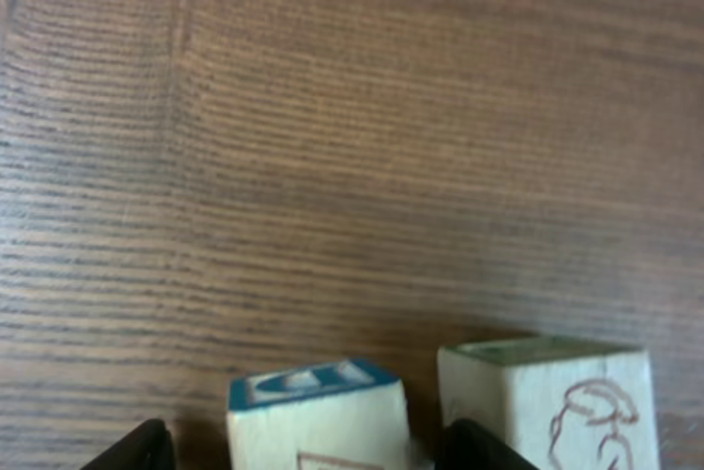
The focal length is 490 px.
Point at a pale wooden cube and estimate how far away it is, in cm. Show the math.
Pixel: (318, 428)
Edges: (233, 467), (408, 448)
Apparent size = sqrt((408 - 233)**2 + (467 - 448)**2) = 176 px
Actual size ~ 2.9 cm
Distance from the camera = focal length * actual size / apparent size = 490 * 2.9 / 176 = 8.1 cm
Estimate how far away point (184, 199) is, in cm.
10.6
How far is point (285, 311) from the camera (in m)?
0.108
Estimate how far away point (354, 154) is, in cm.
11.2
